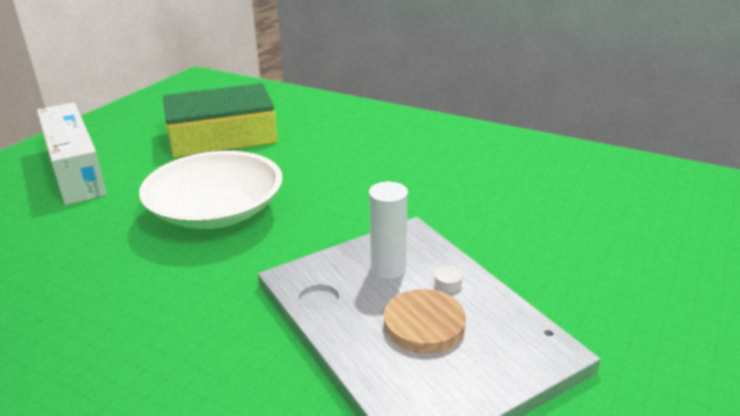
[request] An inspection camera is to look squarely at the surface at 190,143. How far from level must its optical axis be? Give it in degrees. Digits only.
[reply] 0
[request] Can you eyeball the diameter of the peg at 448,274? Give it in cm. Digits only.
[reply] 1.8
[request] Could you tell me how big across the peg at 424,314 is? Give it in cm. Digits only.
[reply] 4.7
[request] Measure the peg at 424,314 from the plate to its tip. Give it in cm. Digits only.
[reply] 0.8
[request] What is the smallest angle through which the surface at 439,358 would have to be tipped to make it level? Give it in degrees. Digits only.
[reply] 1
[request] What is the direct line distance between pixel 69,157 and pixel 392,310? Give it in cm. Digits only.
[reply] 29.8
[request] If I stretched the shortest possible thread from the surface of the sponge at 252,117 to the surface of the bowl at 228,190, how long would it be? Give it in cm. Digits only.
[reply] 5.8
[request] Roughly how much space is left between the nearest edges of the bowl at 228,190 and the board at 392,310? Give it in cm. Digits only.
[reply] 5.3
